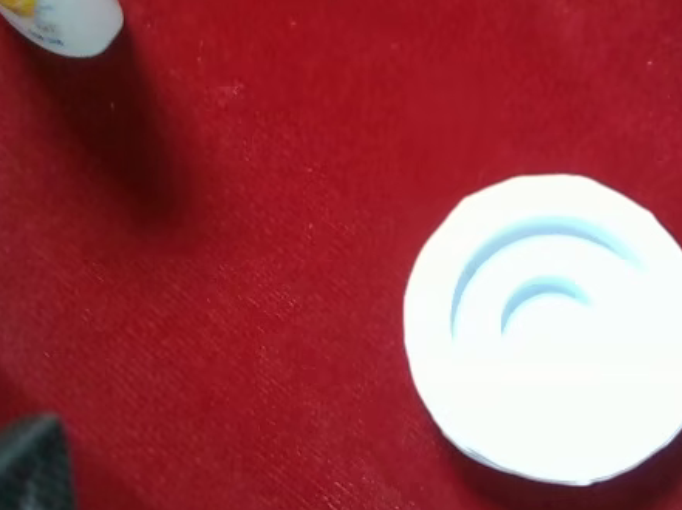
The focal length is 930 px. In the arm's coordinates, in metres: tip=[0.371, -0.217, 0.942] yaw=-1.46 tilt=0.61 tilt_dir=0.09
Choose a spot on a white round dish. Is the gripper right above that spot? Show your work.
White round dish: at (555, 326)
Going straight down, the gripper lands at: (399, 457)
Error right in the picture ≈ 0.055 m
Error up in the picture ≈ 0.045 m
Picture right, in the arm's axes = (cos(yaw), sin(yaw)) = (cos(-1.46), sin(-1.46)) = (0.111, -0.994)
Picture up, in the arm's axes = (-sin(yaw), cos(yaw)) = (0.994, 0.111)
Move = error right × picture right + error up × picture up = 0.055 × (0.111, -0.994) + 0.045 × (0.994, 0.111) = (0.051, -0.050) m
Target = tip + move = (0.371, -0.217) + (0.051, -0.050) = (0.422, -0.267) m
Length of the move = √(0.051² + (-0.050)²) = 0.071 m
Lined up (within 0.02 m)? 0.071 ≥ 0.02, so no
